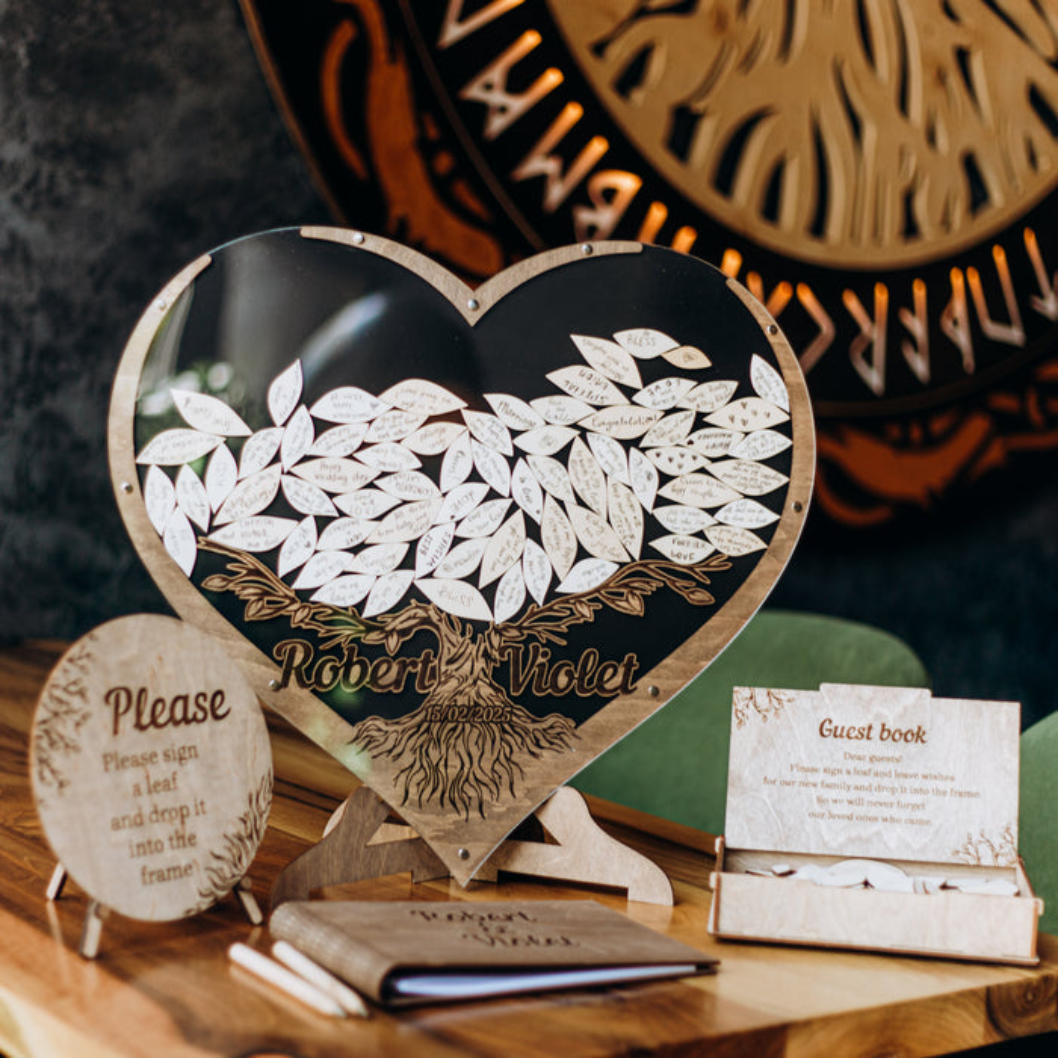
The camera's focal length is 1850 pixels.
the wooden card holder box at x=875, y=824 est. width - 17.7 cm
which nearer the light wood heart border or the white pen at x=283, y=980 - the white pen
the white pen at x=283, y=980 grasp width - 1.1 cm
